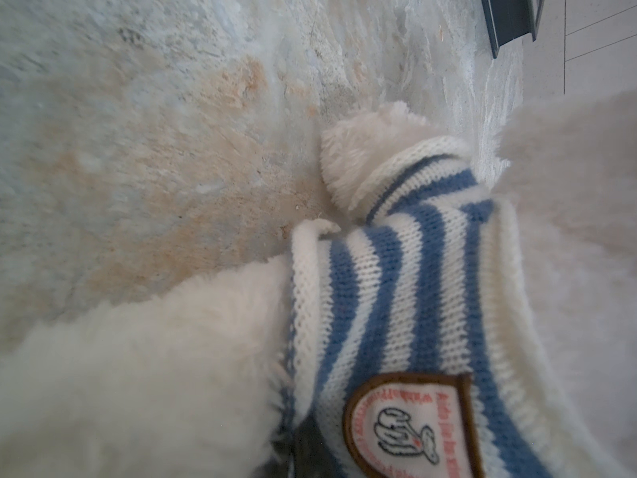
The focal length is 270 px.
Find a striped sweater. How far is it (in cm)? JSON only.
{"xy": [411, 299], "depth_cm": 8.0}
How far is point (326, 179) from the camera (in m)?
0.133
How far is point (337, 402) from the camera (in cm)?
8.2
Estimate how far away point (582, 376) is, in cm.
6.4
